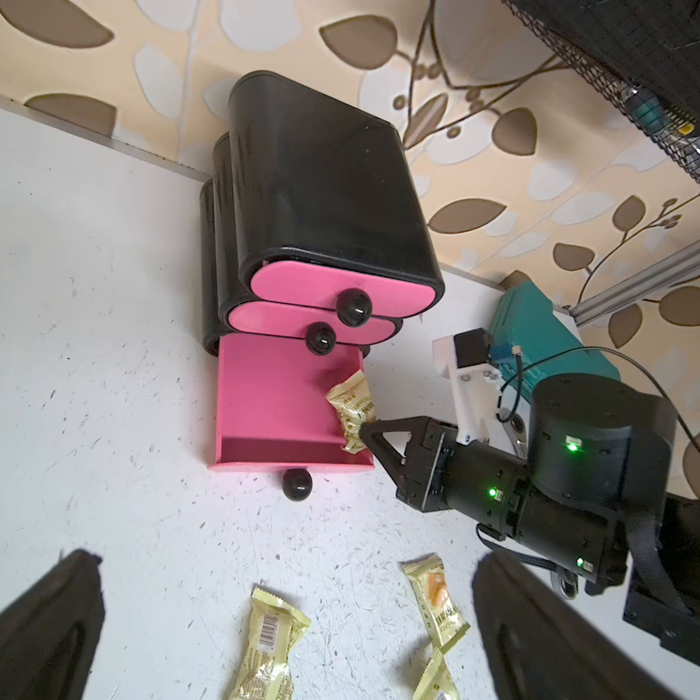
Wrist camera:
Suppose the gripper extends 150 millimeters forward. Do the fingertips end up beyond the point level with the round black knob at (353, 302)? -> No.
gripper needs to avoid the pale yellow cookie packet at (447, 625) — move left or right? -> left
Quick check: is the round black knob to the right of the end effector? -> Yes.
